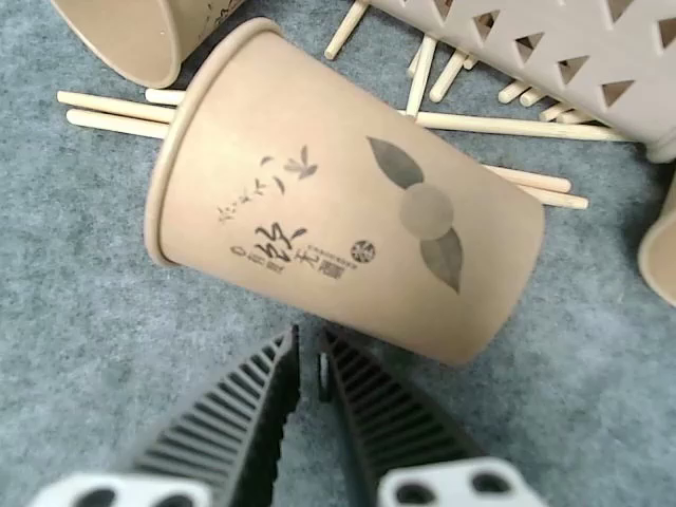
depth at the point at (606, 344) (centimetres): 15.2
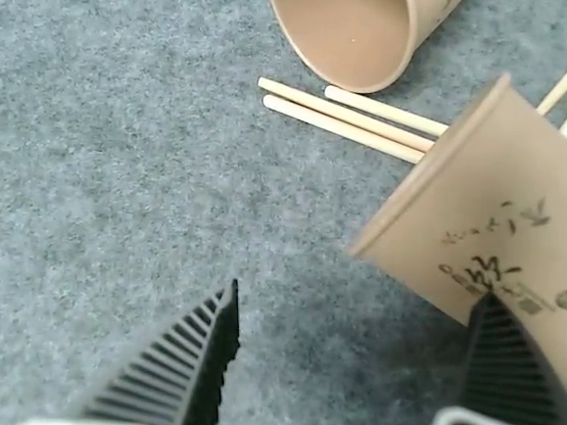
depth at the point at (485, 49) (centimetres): 19.2
